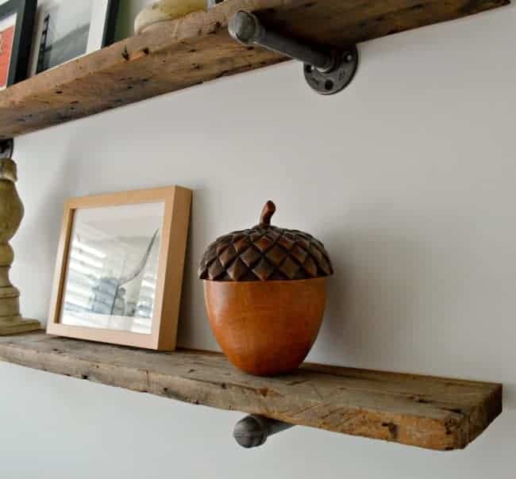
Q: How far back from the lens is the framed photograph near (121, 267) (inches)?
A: 50.1
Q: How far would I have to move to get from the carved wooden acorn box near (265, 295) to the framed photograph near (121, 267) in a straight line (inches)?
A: 15.3
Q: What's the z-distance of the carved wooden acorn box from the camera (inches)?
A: 37.7
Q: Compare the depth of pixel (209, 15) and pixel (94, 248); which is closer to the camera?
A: pixel (209, 15)
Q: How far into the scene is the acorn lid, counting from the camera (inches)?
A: 38.1
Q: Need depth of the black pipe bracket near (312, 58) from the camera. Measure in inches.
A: 42.0
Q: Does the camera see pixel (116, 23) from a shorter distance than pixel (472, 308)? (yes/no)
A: no
